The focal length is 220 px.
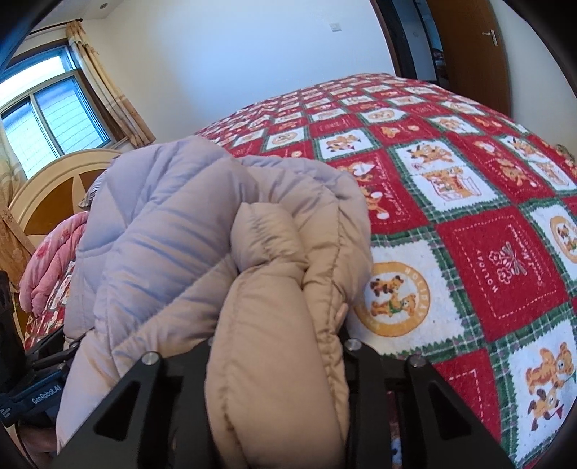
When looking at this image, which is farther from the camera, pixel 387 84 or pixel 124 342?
pixel 387 84

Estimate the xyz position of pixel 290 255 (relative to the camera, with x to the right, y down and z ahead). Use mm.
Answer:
(4, 4, 95)

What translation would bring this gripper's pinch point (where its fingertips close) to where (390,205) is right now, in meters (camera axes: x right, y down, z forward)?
(0.090, -0.071, 0.039)

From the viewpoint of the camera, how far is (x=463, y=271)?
10.3 cm

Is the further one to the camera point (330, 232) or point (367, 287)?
point (367, 287)

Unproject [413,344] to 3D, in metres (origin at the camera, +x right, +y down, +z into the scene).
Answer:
(0.069, 0.051, 0.093)

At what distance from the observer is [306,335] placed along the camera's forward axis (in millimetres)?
73

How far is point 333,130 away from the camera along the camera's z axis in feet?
1.070

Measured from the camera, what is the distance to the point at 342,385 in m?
0.064

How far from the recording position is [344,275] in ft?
0.312

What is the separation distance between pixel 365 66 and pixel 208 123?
153.3 centimetres

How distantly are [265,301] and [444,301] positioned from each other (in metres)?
0.102

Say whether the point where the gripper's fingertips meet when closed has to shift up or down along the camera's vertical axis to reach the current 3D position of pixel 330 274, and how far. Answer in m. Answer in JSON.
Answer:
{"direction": "up", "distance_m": 0.025}

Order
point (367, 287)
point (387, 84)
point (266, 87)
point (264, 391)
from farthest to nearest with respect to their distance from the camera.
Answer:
point (266, 87) > point (387, 84) > point (367, 287) > point (264, 391)

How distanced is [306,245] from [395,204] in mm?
110

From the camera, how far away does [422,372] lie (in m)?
0.057

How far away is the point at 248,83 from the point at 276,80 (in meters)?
0.242

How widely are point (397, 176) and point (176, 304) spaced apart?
214mm

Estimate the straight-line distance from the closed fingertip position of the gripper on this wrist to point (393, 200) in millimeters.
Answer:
128

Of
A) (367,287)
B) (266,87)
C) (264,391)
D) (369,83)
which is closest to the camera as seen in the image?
(264,391)

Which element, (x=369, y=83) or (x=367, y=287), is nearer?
(x=367, y=287)

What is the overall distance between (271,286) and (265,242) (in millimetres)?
24

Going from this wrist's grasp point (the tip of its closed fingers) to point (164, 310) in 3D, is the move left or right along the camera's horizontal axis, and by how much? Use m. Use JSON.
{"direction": "left", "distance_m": 0.060}

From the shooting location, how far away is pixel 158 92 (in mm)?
1438

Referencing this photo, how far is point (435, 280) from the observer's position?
110 millimetres

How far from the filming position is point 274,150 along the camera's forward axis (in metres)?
0.345

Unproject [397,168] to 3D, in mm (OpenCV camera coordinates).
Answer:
(121, -81, 197)
